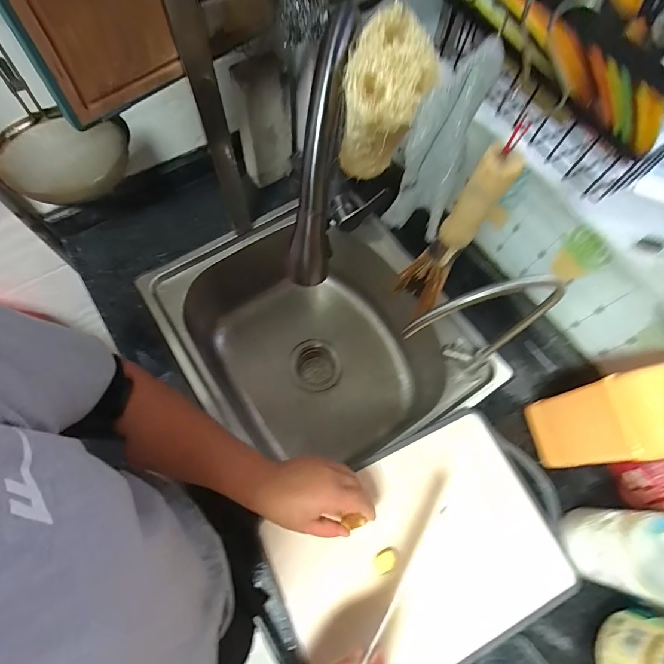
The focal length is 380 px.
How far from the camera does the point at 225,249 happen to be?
65.1 cm

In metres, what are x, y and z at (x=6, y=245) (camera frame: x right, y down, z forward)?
(-0.510, -0.136, 0.587)

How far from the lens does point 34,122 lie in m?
0.424

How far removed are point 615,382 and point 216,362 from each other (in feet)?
1.966

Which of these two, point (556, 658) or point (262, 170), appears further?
point (262, 170)

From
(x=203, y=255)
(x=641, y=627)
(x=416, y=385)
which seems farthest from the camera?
(x=416, y=385)

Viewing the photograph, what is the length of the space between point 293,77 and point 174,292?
366 mm

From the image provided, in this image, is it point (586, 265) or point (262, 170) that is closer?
point (586, 265)

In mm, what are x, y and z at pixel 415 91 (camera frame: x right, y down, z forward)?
(66, -193, 304)

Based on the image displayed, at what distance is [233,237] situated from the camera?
0.649 m

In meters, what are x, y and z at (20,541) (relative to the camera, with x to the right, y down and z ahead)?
(-0.140, 0.094, 0.172)

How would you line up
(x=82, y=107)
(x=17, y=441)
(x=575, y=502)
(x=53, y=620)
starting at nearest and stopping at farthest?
1. (x=53, y=620)
2. (x=17, y=441)
3. (x=82, y=107)
4. (x=575, y=502)

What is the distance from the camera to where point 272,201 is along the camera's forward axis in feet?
2.241

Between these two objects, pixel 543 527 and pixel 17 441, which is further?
pixel 543 527

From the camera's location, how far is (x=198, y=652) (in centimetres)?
29.2

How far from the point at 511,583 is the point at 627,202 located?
454mm

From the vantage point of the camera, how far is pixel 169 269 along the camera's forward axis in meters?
0.623

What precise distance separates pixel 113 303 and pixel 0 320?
38.8 centimetres

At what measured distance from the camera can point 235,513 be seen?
0.519 metres

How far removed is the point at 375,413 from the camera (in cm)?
75.3

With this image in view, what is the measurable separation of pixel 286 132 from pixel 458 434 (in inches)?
20.61

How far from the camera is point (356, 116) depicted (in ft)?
1.021

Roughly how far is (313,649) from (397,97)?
1.809 feet
